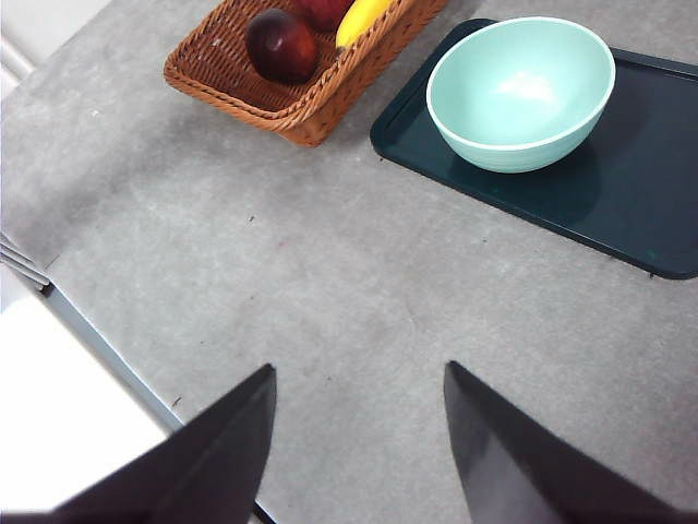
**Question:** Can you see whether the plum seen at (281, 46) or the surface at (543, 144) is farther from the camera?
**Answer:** plum seen at (281, 46)

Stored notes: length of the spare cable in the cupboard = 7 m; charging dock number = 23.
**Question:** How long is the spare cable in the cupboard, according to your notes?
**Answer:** 7 m

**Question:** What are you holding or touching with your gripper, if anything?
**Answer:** Nothing; the gripper is open and empty.

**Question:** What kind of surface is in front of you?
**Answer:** A mottled grey, concrete-like tabletop

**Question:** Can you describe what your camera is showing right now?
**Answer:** A pale mint-green bowl sits on a dark tray on a grey surface, near a brown woven basket holding dark red round fruit and something yellow, with two dark gripper fingers at the bottom edge.

